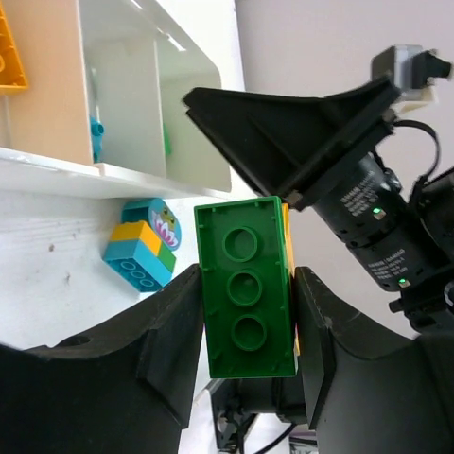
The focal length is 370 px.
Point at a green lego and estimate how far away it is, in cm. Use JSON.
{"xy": [240, 234], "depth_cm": 14.1}
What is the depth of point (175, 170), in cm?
38.9
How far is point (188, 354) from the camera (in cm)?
10.4
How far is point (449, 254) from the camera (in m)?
0.254
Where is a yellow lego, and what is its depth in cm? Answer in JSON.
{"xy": [130, 231], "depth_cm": 32.5}
